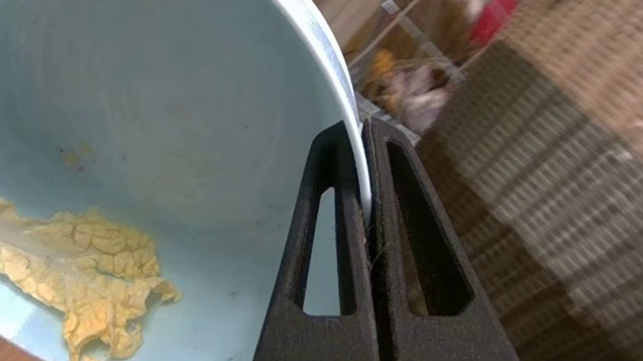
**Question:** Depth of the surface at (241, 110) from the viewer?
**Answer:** 17.3 centimetres

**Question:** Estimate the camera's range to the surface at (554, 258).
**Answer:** 54.5 centimetres

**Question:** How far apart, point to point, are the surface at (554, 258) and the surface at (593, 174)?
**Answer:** 8.8 centimetres

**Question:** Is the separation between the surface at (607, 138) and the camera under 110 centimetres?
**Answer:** Yes

